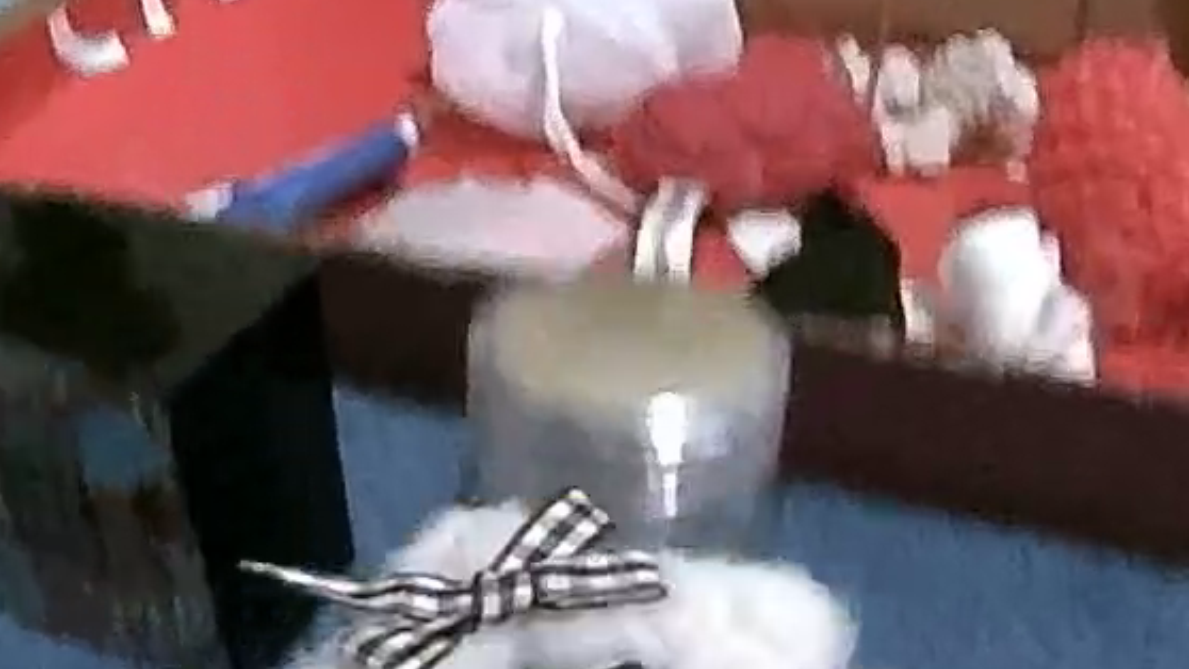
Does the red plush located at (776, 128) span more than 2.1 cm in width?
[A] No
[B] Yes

B

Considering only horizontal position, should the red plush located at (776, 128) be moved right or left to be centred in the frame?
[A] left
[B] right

A

